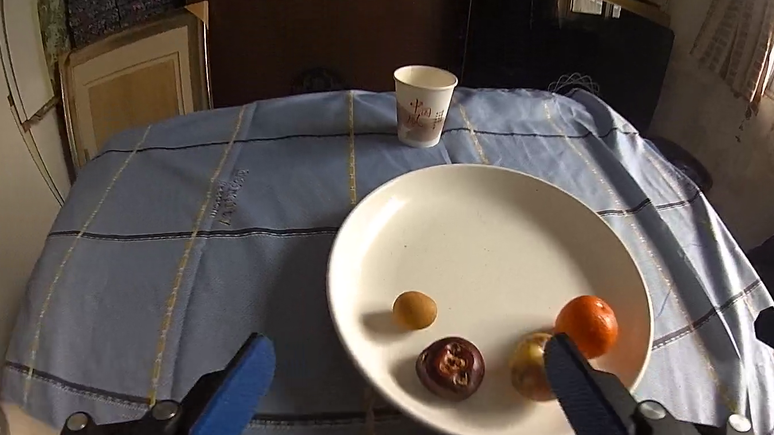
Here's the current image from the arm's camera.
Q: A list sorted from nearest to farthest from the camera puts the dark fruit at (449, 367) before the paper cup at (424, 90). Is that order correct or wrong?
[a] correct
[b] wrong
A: a
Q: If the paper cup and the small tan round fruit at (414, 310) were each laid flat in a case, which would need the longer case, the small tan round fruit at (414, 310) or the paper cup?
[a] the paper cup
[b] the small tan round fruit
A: a
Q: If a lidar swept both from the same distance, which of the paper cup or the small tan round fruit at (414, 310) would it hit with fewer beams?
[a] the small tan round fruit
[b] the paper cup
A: a
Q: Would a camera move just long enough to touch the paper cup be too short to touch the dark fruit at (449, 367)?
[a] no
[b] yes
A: a
